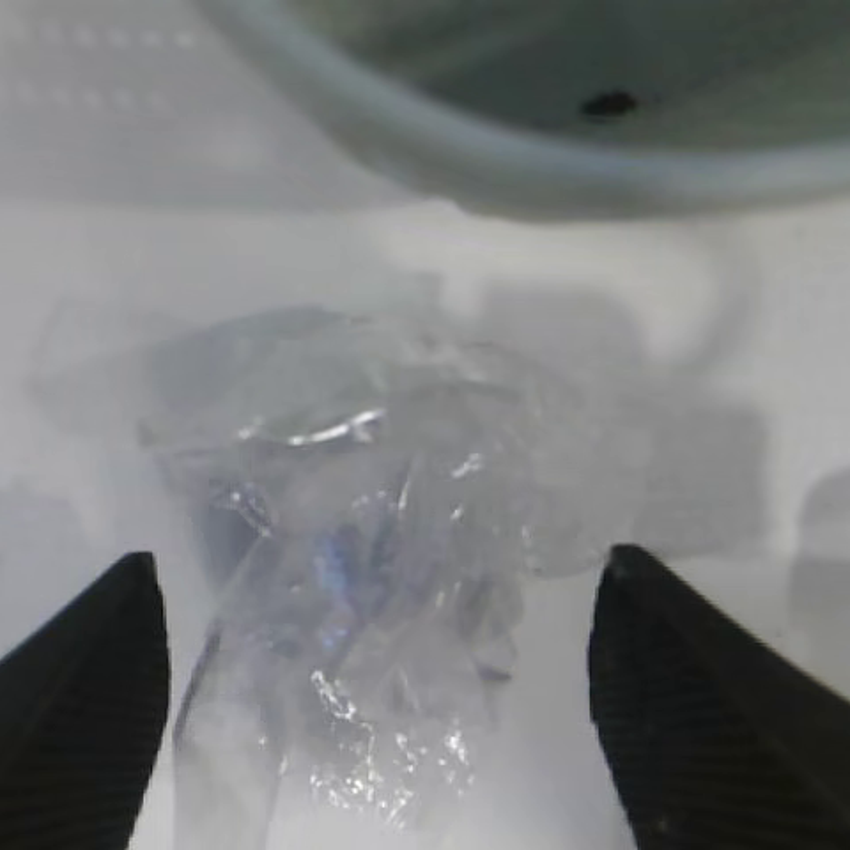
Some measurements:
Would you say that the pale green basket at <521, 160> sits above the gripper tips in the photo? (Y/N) Y.
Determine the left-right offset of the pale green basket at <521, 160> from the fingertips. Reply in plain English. Around 2.3 cm to the right.
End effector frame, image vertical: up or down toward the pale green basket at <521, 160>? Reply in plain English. Move up in the image.
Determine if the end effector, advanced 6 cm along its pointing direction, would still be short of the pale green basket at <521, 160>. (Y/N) N
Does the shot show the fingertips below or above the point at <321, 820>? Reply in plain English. In the shot, the fingertips are above the point at <321, 820>.
